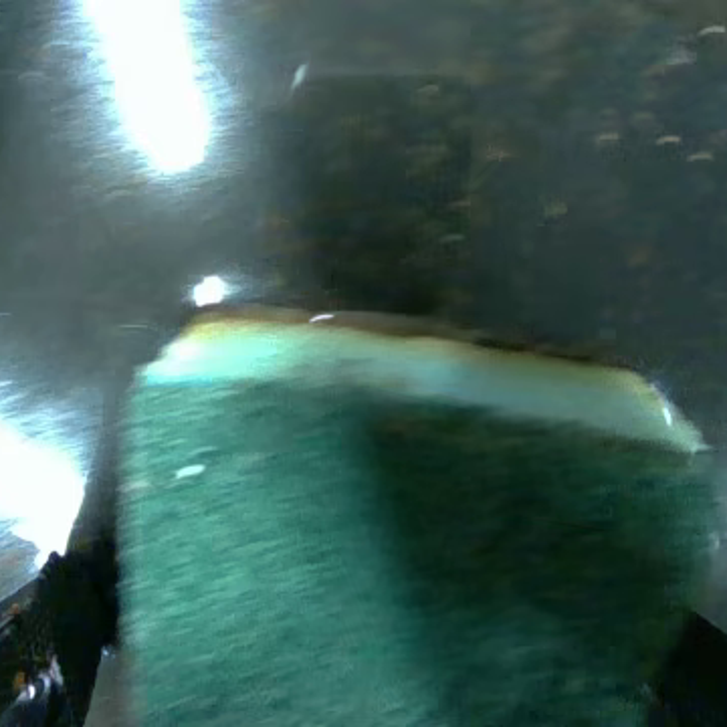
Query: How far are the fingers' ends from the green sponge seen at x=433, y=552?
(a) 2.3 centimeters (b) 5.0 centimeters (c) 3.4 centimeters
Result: (c)
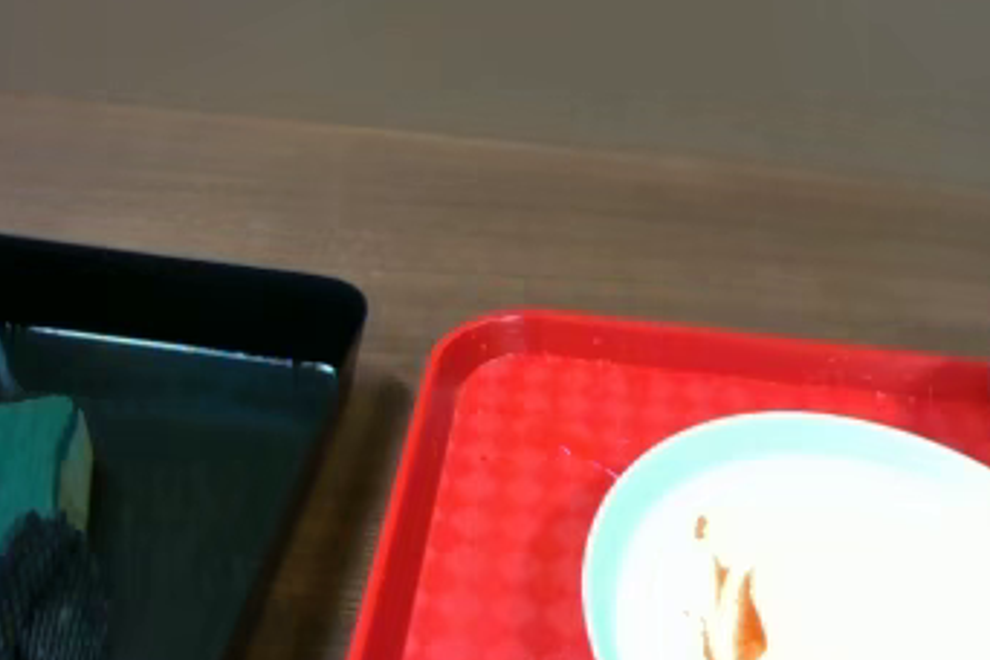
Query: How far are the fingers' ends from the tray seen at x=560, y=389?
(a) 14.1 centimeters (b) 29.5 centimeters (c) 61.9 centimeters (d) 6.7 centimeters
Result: (b)
